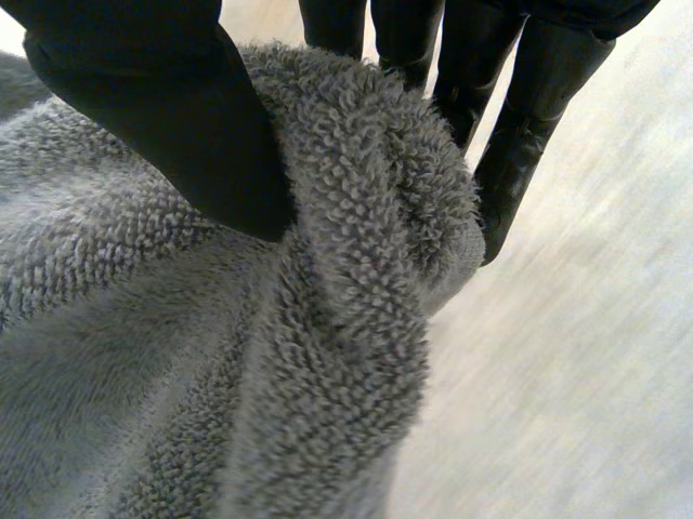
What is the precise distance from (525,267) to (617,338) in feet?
0.404

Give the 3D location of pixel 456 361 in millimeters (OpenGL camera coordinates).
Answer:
(135, -126, -507)

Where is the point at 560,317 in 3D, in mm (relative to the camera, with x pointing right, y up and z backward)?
(251, -71, -490)

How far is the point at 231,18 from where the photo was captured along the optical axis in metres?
0.786

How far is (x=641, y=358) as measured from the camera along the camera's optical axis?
457 millimetres

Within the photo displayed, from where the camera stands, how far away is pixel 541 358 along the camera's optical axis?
0.484 m

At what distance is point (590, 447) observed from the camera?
1.466 ft

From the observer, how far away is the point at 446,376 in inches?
19.90

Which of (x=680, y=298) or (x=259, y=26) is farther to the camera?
(x=259, y=26)

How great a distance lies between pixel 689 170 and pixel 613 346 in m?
0.229

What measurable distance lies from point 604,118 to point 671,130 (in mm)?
74

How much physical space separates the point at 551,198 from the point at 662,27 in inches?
10.74

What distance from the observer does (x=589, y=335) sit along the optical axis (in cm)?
47.7

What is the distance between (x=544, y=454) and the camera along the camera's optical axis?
17.96 inches

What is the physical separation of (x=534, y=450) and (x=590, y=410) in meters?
0.074

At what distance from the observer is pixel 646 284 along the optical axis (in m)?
0.475

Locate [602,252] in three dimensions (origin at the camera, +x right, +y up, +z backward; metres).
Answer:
(0.305, 0.004, -0.497)

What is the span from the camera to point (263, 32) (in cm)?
74.9

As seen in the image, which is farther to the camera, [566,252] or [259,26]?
[259,26]

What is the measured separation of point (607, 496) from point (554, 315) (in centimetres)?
18.9

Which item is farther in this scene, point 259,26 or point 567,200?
point 259,26
